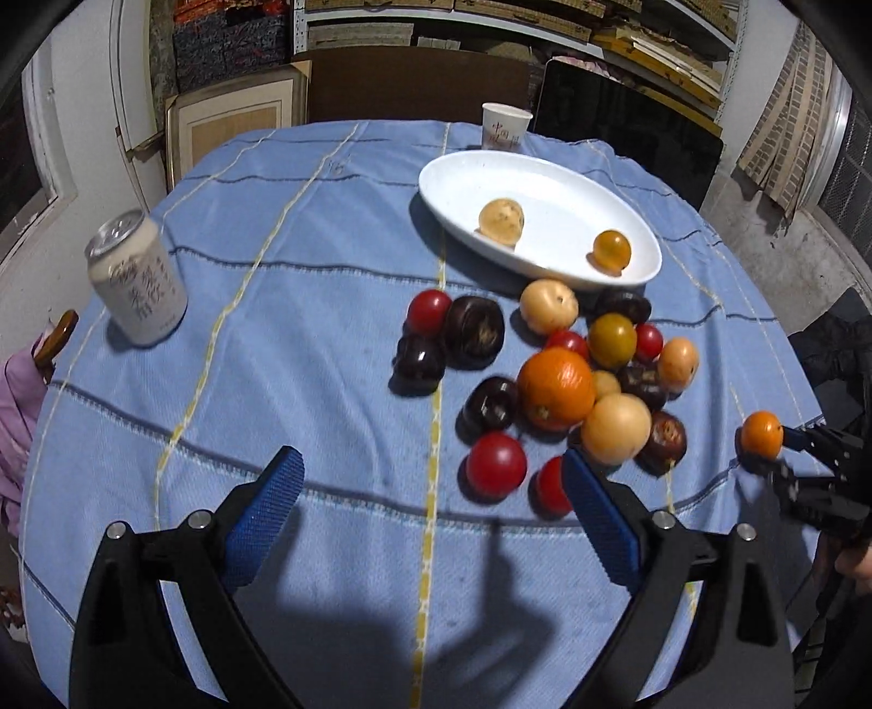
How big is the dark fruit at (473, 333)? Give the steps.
Physical size ~ 4.3 cm
Opposite edges: (473, 296), (473, 368)
Size in pixels = 368 - 296 = 72 px
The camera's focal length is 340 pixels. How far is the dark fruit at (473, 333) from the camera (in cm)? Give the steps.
Distance = focal length * physical size / size in pixels = 340 * 4.3 / 72 = 20.3 cm
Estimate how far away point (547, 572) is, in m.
0.139
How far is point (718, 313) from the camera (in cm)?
25.2
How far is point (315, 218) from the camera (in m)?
0.288
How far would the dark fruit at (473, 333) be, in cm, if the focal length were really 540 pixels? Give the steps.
Distance = focal length * physical size / size in pixels = 540 * 4.3 / 72 = 32.2 cm
